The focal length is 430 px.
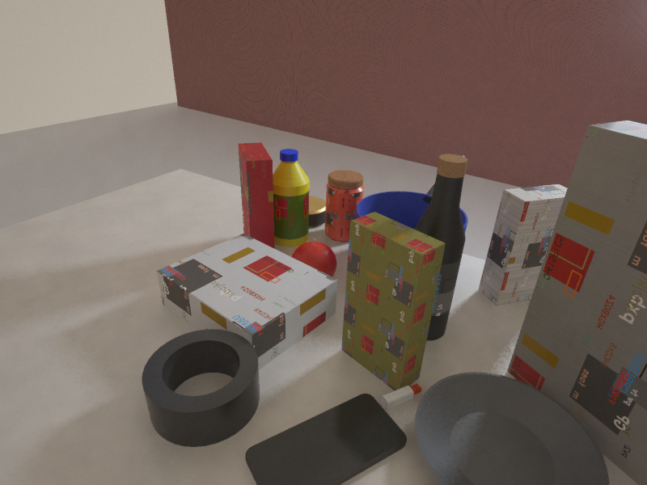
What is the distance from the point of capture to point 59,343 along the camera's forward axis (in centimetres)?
52.0

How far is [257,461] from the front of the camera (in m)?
0.386

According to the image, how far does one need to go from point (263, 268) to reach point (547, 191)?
1.291ft

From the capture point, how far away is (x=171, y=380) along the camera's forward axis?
0.452 meters

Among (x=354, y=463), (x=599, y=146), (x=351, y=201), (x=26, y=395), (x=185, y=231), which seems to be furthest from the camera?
(x=185, y=231)

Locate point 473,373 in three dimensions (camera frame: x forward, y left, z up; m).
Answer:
(0.469, -0.164, -0.143)

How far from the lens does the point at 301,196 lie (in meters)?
0.710

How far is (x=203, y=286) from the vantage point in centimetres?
53.7

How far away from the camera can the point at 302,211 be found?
0.724 meters

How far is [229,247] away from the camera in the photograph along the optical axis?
62.4cm

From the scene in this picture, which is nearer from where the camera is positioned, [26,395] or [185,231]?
[26,395]

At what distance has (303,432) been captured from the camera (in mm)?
414

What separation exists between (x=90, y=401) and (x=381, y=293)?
324 millimetres

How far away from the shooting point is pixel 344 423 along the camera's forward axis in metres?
0.424

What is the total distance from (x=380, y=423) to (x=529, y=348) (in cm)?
18.5

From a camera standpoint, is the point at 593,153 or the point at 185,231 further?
the point at 185,231

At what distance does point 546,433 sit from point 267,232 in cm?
44.9

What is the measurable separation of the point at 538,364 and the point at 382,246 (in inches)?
8.67

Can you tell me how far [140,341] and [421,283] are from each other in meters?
0.353

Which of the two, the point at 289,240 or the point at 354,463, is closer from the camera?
the point at 354,463

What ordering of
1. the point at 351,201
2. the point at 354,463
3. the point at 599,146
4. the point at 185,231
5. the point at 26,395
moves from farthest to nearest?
the point at 185,231 → the point at 351,201 → the point at 26,395 → the point at 354,463 → the point at 599,146

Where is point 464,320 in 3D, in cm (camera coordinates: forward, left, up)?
(58.6, -19.3, -10.7)

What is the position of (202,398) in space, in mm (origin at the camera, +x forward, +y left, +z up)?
(396, 112, -145)
